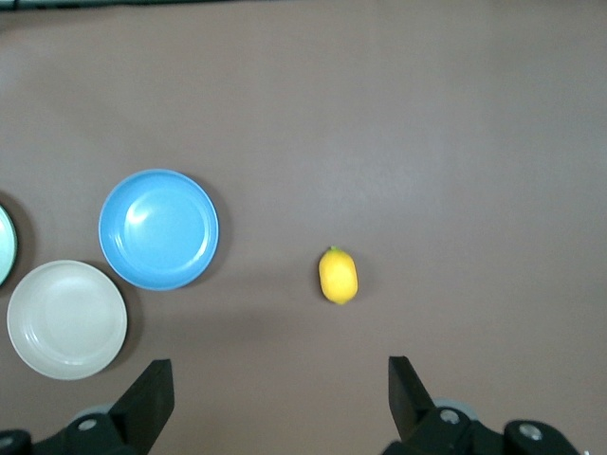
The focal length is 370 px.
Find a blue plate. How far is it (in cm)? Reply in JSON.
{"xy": [158, 228], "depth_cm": 61.8}
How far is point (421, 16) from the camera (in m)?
0.611
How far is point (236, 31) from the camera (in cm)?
61.5
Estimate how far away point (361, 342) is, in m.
0.626
